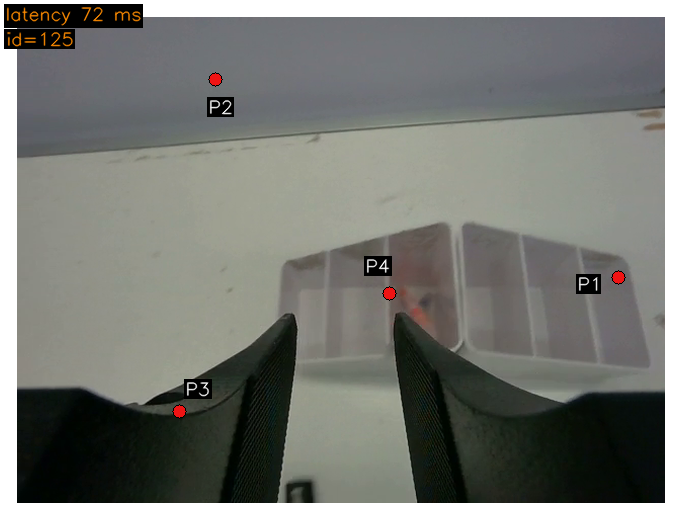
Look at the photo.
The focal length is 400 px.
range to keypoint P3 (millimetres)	63
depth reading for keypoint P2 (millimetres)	475
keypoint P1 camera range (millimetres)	318
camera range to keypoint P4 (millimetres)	299
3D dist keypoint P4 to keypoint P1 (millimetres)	190
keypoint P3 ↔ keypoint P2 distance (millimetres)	499
